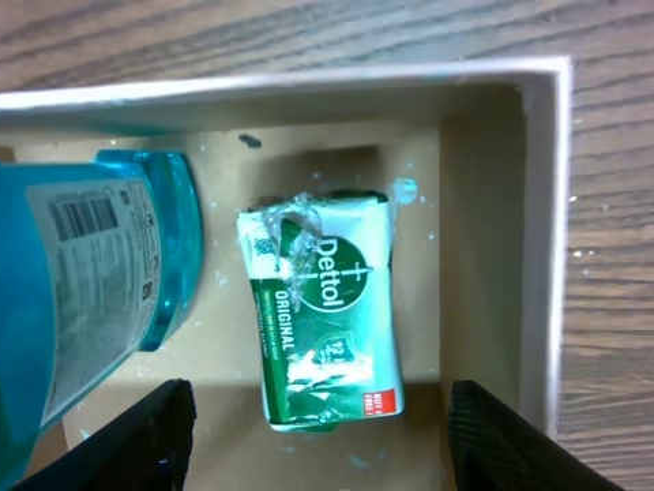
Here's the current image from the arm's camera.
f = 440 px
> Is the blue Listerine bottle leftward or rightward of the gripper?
Left
